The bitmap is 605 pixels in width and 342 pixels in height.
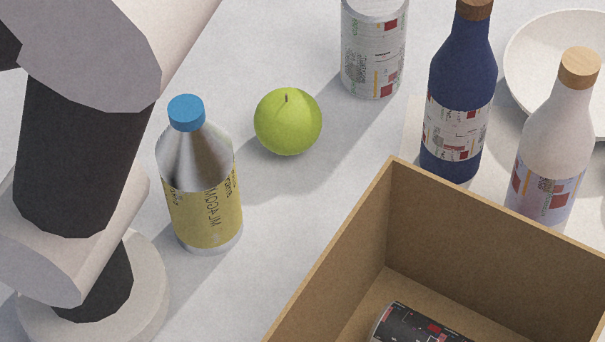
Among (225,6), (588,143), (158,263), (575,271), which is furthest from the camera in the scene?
(225,6)

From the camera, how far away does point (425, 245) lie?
2.781 ft

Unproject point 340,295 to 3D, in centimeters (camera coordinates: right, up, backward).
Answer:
(3.2, -10.3, -81.8)

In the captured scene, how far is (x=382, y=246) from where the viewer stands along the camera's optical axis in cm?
87.6

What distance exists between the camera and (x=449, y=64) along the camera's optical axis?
2.778 ft

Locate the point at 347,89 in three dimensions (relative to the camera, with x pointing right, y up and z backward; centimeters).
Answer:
(4.7, 8.5, -103.5)

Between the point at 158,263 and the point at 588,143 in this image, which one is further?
the point at 158,263

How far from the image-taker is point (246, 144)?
1.005m

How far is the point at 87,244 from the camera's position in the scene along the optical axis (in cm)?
74.0

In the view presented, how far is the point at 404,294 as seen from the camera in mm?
897

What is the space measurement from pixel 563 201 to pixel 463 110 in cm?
11.7

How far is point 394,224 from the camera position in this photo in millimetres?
850

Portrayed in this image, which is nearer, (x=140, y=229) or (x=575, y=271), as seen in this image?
(x=575, y=271)

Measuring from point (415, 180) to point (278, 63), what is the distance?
13.00 inches

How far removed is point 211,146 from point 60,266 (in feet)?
0.552

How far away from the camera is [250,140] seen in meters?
1.008

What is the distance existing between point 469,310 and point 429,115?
0.180 meters

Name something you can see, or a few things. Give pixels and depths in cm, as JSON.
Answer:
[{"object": "bottle", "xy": [459, 95], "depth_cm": 85.8}]
